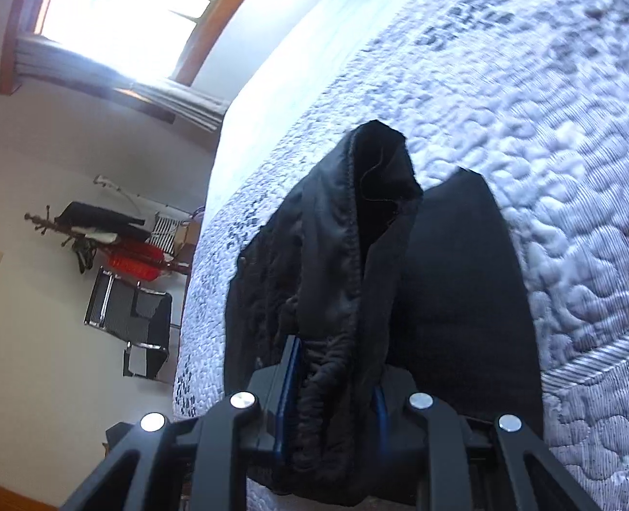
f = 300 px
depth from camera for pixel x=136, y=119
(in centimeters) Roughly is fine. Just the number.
196

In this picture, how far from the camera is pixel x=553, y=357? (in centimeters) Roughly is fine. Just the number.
12

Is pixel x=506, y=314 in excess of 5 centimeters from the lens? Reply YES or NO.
YES

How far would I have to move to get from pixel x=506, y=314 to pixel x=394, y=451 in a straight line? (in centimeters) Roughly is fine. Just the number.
11

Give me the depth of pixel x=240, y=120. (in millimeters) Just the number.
1079

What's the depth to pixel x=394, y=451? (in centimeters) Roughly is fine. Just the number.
6

